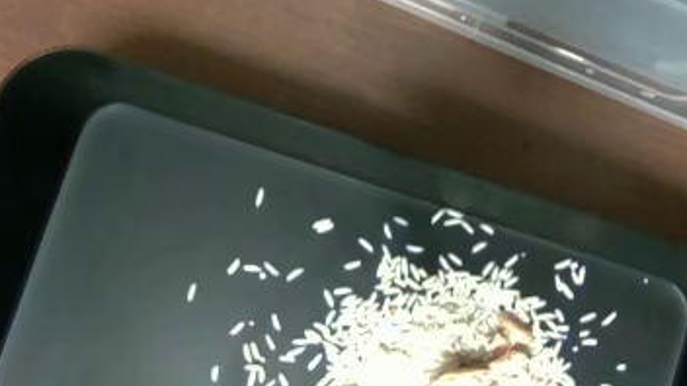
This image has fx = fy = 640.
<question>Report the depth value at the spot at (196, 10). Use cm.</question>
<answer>approximately 25.7 cm</answer>
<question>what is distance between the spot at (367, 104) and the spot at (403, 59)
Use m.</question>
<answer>approximately 0.023 m</answer>
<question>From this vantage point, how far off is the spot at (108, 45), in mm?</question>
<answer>approximately 257 mm</answer>
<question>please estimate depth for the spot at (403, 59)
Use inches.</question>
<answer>approximately 9.9 in</answer>
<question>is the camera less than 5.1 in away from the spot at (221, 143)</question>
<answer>no</answer>
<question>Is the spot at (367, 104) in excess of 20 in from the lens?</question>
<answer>no</answer>
